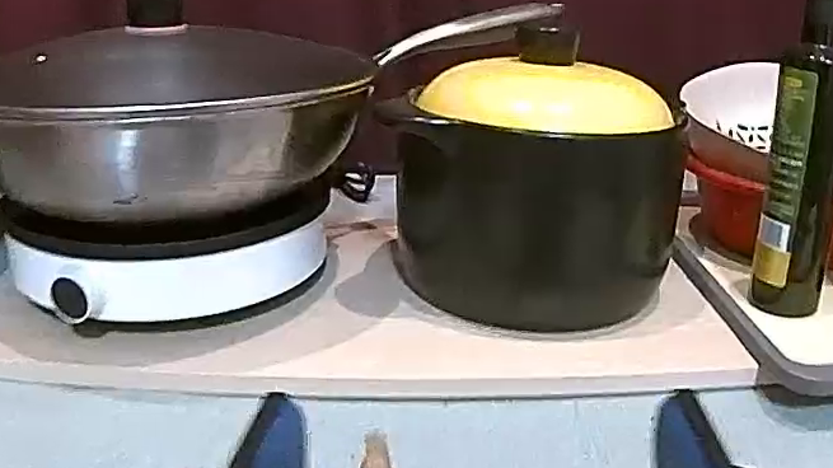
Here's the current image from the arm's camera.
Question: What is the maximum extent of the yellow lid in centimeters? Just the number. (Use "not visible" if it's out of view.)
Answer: 14.9

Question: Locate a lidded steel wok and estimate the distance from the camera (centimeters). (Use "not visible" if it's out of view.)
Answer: (164, 132), 42.6 cm

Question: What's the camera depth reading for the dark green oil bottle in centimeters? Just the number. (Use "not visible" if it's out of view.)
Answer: 52.7

